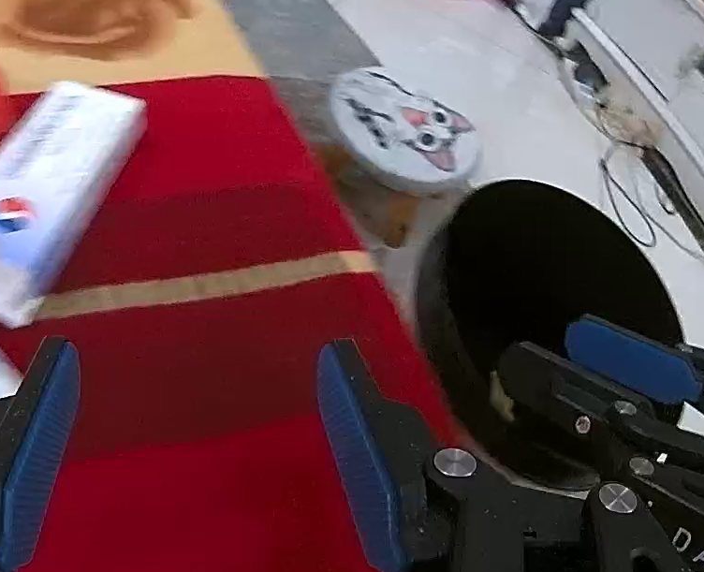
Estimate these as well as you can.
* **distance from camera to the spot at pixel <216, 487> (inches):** 8
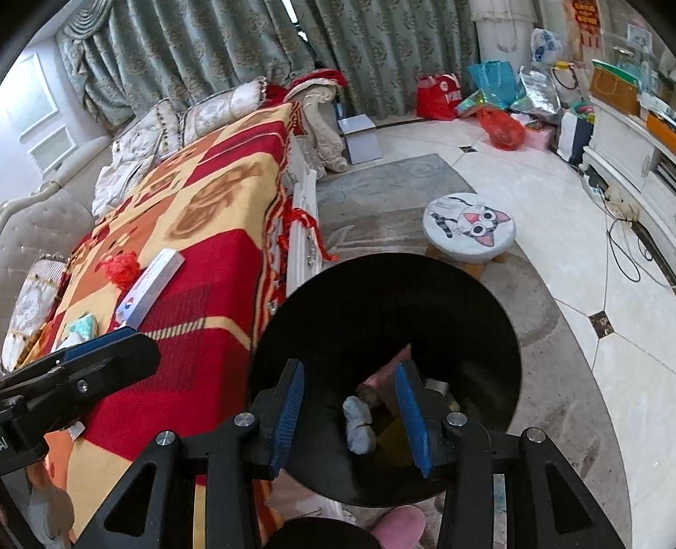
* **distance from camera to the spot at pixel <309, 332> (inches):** 10
